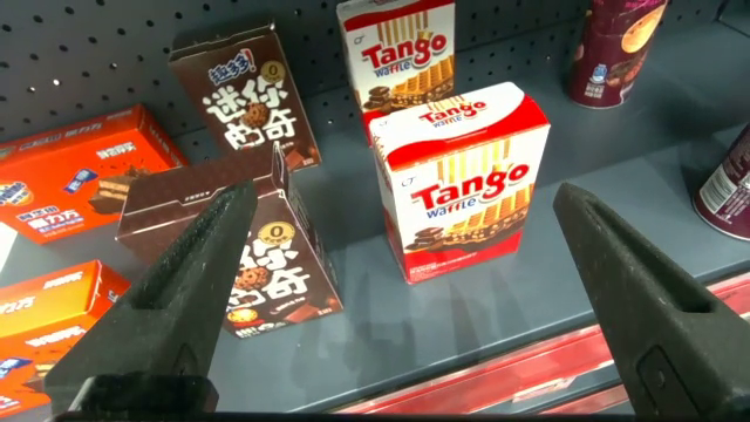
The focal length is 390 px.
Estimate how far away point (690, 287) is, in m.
0.08
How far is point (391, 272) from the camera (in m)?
0.33
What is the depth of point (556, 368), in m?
0.29
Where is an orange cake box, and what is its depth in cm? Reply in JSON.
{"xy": [72, 168], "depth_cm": 36.1}
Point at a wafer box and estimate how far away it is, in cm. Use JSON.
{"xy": [459, 145], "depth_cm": 21.6}
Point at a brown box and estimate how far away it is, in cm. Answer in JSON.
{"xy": [227, 60], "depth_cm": 31.7}
